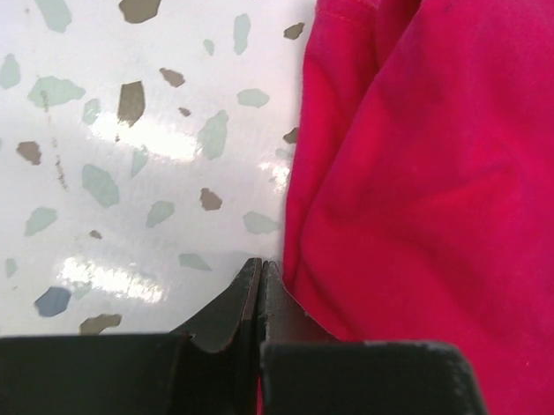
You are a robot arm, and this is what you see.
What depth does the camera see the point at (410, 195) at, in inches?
5.2 in
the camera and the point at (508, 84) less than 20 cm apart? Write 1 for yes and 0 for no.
1
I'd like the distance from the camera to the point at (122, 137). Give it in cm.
15.0 cm
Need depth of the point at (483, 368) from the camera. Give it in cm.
14.7 cm
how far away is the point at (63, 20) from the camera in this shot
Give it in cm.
14.6 cm
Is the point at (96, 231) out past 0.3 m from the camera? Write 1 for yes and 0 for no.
0
